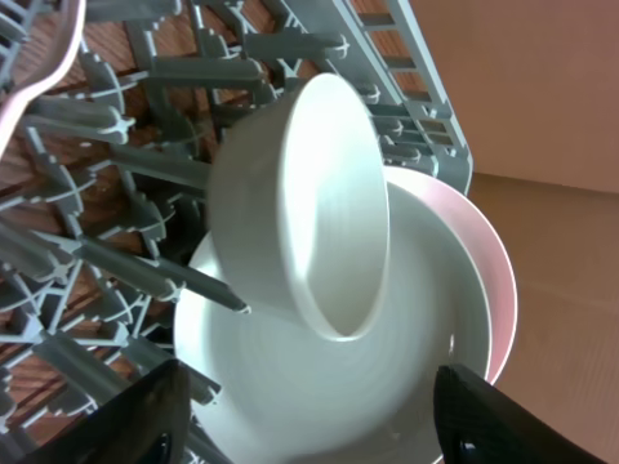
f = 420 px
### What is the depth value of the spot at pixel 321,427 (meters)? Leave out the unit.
0.246

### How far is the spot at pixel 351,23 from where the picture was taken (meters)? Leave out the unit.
0.304

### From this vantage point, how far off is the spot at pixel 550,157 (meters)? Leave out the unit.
0.619

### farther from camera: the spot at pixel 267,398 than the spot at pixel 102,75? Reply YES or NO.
YES.

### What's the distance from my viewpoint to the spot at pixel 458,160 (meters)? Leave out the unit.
0.493

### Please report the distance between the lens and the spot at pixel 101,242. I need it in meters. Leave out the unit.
0.218

